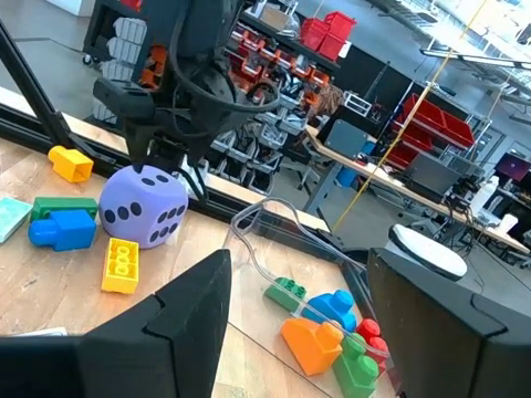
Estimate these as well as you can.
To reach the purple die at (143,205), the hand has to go left.
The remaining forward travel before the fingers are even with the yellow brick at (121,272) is 21.8 cm.
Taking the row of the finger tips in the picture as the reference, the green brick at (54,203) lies above it.
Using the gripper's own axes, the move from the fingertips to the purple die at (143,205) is 15.2 cm left, 9.4 cm down and 28.8 cm forward.
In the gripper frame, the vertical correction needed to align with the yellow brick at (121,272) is 14.1 cm down.
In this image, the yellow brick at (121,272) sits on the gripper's left.
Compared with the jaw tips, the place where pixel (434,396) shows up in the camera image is lower.
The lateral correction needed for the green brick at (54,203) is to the left.
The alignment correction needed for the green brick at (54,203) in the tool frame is 24.3 cm left and 8.5 cm down.
